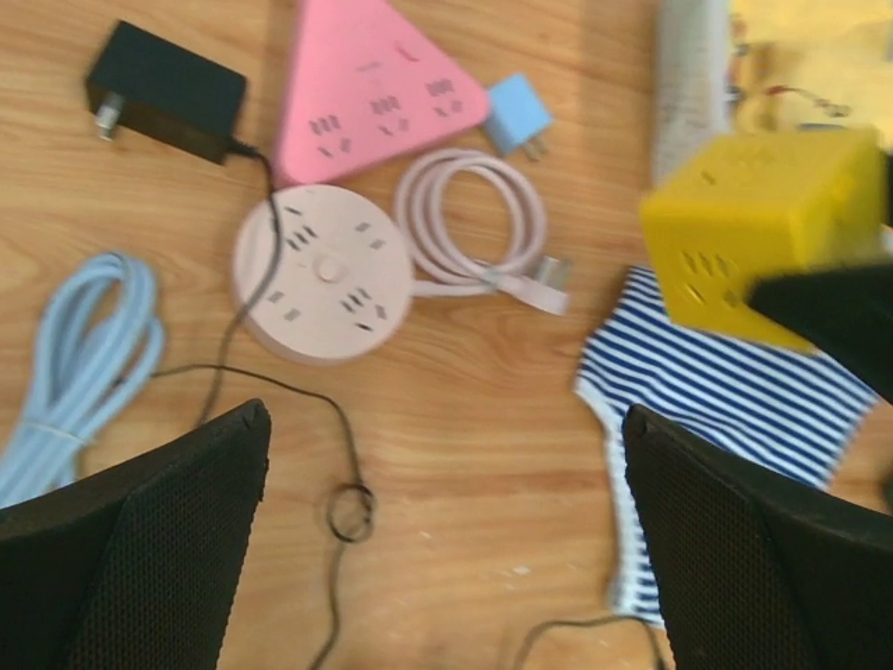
How far does the hand need to go straight ahead to be even with the black plug in cm? Leave out the unit.
Answer: 21.9
Along the gripper's pointing direction, would the power strip near (384, 97) lie beyond a 10 centimetres advance? Yes or no?
Answer: Yes.
How should I move, left or right, to get my gripper in line with the power strip near (384, 97)?
Answer: left
To get my fingers lined up with the black plug, which way and how far do I move sideways in cm? Leave out the unit. Use signs: + is right.
Answer: -15.3
